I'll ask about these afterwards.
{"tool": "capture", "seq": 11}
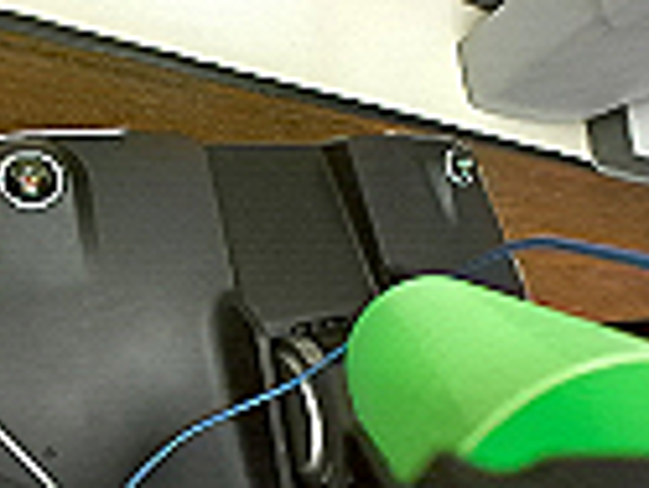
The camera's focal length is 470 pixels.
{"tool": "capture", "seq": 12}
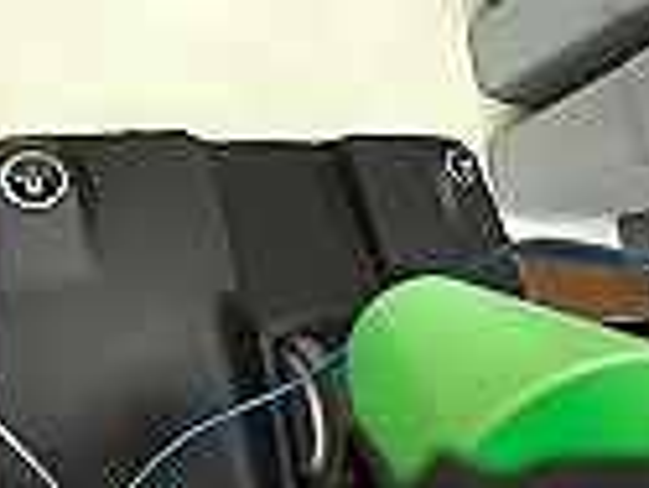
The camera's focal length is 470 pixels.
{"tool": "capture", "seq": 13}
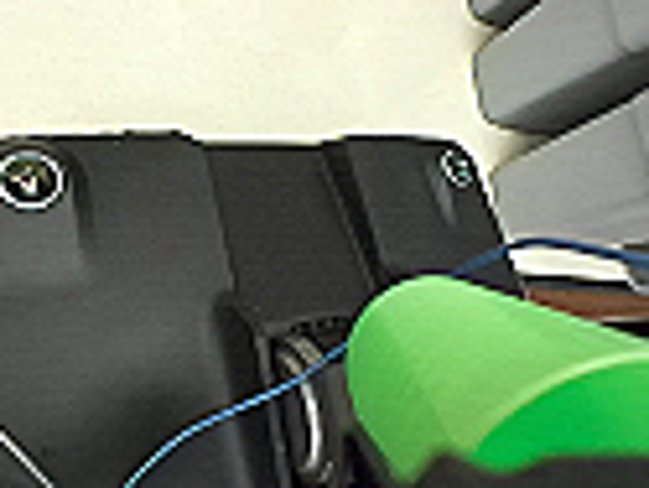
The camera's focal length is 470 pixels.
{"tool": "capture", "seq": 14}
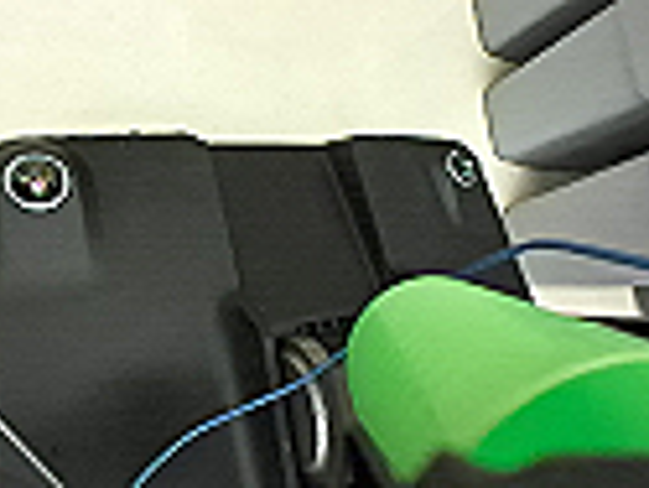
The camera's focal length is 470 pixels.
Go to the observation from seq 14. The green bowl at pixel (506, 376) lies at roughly 13.3 cm from the camera.
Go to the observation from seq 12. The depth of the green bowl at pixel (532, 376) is 13.5 cm.
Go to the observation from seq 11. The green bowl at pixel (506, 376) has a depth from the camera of 13.2 cm.
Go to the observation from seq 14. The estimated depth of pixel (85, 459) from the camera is 36.0 cm.
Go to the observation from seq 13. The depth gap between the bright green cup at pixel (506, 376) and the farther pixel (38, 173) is 26.7 cm.
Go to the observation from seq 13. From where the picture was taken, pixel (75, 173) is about 42.7 cm away.
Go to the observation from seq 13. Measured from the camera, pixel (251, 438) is 39.6 cm away.
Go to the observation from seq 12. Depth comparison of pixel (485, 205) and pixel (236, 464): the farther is pixel (485, 205).
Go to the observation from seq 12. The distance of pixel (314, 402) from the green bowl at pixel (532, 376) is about 25.0 cm.
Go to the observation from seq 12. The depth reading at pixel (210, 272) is 44.9 cm.
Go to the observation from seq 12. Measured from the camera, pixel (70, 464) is 35.3 cm away.
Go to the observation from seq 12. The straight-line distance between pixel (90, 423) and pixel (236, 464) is 12.5 cm.
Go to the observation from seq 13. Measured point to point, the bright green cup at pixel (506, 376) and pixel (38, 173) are 42.1 cm apart.
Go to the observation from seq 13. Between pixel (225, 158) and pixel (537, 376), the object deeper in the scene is pixel (225, 158).
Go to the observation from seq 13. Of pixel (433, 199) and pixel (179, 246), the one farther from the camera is pixel (433, 199).
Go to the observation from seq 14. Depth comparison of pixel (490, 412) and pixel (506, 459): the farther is pixel (506, 459).
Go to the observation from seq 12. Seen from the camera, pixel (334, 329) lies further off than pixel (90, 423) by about 8.9 cm.
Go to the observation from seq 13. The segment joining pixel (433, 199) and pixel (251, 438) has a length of 39.5 cm.
